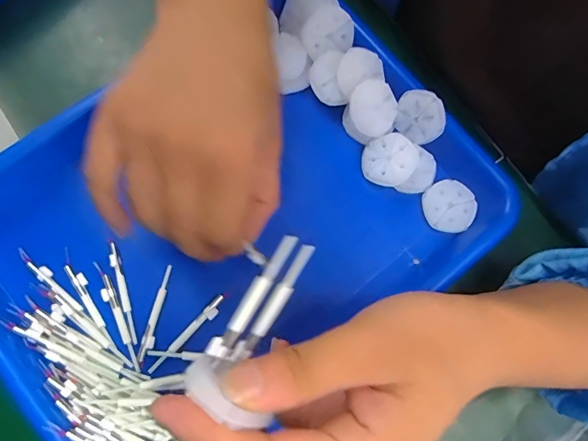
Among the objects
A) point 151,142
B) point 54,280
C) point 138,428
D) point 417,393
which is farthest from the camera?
point 54,280

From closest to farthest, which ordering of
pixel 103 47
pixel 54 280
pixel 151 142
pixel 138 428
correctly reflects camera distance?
pixel 151 142, pixel 138 428, pixel 54 280, pixel 103 47

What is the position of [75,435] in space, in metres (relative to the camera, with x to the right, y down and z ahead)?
(-0.124, 0.122, 0.227)

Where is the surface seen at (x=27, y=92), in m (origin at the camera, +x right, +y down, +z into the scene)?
(-0.195, -0.092, 0.313)

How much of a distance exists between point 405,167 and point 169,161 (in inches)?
6.67

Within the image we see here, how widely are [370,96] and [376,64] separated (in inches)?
1.04

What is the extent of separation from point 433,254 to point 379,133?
0.095 metres

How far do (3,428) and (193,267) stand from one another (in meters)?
0.283

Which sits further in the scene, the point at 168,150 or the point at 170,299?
the point at 170,299

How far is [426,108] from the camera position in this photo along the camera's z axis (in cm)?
30.3

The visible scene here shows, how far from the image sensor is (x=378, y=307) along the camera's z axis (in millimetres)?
186

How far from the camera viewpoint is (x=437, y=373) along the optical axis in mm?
162

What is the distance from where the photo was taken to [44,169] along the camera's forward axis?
10.96 inches

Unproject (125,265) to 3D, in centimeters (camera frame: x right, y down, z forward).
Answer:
(-11.2, 3.0, 27.6)

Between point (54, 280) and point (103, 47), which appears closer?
point (54, 280)

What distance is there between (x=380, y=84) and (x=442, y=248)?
12.4 cm

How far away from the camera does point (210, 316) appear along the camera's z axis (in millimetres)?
272

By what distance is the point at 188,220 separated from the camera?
0.715 ft

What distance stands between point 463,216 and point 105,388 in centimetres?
26.5

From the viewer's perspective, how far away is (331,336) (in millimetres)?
170

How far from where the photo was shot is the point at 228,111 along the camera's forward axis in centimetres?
21.7

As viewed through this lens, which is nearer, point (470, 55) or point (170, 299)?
point (170, 299)

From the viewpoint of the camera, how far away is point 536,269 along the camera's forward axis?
259mm
